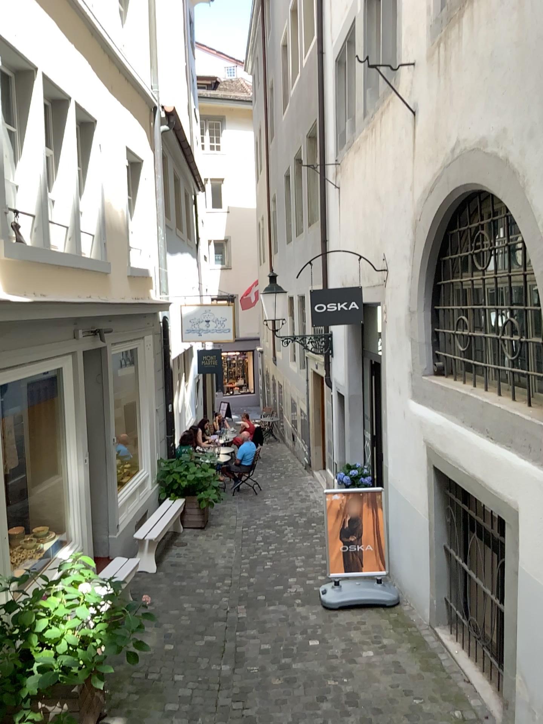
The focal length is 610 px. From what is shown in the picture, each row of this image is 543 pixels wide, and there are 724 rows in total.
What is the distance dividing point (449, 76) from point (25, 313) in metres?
3.52

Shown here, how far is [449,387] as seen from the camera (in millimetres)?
4840

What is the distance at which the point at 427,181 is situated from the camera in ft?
15.5

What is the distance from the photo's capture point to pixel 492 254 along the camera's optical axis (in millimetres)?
4207

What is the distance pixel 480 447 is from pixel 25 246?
381 centimetres

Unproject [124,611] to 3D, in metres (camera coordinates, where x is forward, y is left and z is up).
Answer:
(4.24, 1.04, -1.76)

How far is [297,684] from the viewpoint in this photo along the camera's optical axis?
4.59 metres

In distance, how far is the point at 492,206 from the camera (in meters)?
4.19

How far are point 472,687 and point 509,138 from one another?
384cm

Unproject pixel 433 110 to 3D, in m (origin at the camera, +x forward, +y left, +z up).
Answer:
(4.61, -1.22, 1.90)

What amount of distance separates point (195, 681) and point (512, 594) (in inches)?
97.1

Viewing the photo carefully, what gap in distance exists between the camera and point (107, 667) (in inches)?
157

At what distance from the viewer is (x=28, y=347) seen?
16.1 feet

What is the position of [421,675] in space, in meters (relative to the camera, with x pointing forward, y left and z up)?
(4.73, -1.16, -2.47)

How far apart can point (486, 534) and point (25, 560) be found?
11.5 feet

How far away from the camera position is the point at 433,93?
4.61 meters

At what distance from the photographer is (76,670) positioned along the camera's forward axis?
12.6 ft
